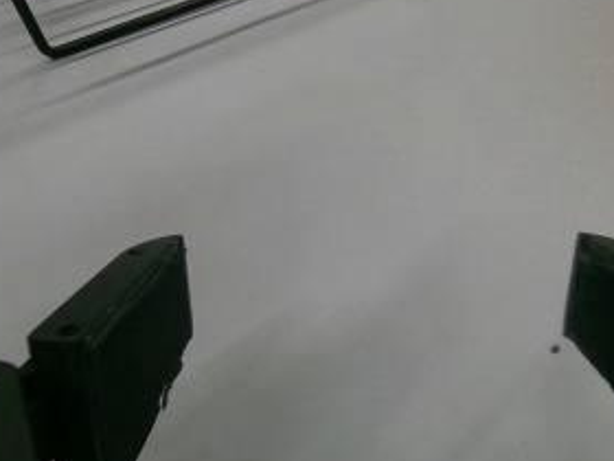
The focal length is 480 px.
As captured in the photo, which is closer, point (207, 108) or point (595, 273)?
point (595, 273)

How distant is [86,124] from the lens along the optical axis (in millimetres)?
178

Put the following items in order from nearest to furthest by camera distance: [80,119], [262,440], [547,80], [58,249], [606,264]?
[606,264], [262,440], [58,249], [80,119], [547,80]

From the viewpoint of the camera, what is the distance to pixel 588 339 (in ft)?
0.29

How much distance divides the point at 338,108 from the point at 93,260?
0.10 metres

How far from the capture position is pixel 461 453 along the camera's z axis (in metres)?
0.12

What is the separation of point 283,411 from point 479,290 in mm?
68

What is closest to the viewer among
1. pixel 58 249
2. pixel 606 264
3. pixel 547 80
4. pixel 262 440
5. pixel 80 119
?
pixel 606 264

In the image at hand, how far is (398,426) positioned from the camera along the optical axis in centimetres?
12.0

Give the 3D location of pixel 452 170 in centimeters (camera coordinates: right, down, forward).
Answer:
(5.3, -2.2, 17.1)

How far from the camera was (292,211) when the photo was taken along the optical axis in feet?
0.52

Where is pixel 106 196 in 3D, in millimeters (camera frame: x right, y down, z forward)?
(-66, -11, 160)

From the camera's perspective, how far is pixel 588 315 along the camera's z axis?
0.283ft

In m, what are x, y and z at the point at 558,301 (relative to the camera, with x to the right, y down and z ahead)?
(0.077, 0.022, 0.141)

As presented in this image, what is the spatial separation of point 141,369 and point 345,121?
0.432ft

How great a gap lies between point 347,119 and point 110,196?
90 millimetres

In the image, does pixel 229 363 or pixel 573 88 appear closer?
pixel 229 363

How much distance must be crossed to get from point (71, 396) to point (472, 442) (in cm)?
9.6

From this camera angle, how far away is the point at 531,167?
172mm

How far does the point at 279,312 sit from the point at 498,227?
79 mm

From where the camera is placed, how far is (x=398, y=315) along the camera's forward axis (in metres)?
0.14

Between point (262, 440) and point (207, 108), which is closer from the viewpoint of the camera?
point (262, 440)

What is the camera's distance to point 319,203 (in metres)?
0.16
